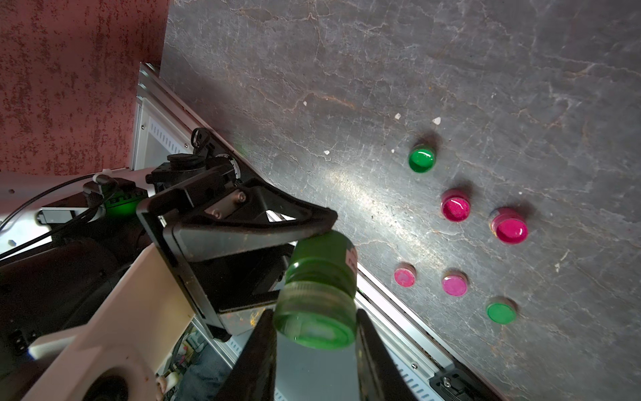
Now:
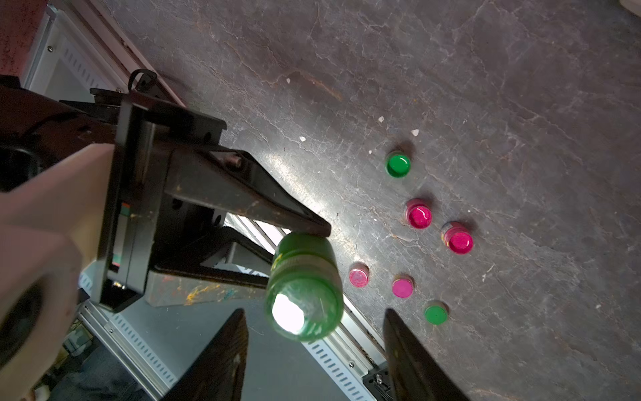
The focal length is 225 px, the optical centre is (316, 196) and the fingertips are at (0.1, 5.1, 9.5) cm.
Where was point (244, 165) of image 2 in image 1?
[249, 197]
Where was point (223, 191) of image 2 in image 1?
[218, 241]
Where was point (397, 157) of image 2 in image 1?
[417, 152]
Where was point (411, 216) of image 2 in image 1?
[446, 209]
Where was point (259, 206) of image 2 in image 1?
[250, 237]
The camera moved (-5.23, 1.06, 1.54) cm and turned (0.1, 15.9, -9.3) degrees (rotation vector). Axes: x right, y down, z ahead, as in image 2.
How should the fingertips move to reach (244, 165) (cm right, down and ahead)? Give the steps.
Match in image 1: (249, 197)
Lens distortion: small
Corrected for the turn = (249, 197) rotated by (-0.1, -15.9, 9.3) degrees = (174, 180)
Shift in x = 174 - 244 = -70 px
Pixels from centre = 174 - 316 = -142 px
Depth = (focal length * move right - pixels from centre * move ahead) / shift = (225 * (-5.23) - (-142) * 1.54) / (-70) = (-1176.75 - (-218.68)) / (-70) = -958.07 / (-70) = 13.7 cm
Right of the camera ≈ -4.4 cm
Down from the camera ≈ -1.7 cm
From the fingertips = (right, down, depth) - fingertips = (-4.4, -1.7, 13.7) - (0.1, 5.1, 9.5) = (-4.5, -6.8, 4.2) cm
Between the fingers? no
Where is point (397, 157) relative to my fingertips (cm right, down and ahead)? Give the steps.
Match in image 1: (417, 152)
Lens distortion: small
Corrected for the turn = (417, 152) rotated by (-0.1, -15.9, 9.3) degrees = (354, 167)
Shift in x = 354 - 397 = -43 px
Pixels from centre = 354 - 316 = 38 px
Depth = (focal length * move right - pixels from centre * move ahead) / shift = (225 * (-5.23) - 38 * 1.54) / (-43) = (-1176.75 - 58.52) / (-43) = -1235.27 / (-43) = 28.7 cm
Right of the camera ≈ 10.3 cm
Down from the camera ≈ -4.6 cm
From the fingertips = (right, down, depth) - fingertips = (10.3, -4.6, 28.7) - (0.1, 5.1, 9.5) = (10.2, -9.7, 19.2) cm
Between the fingers? no
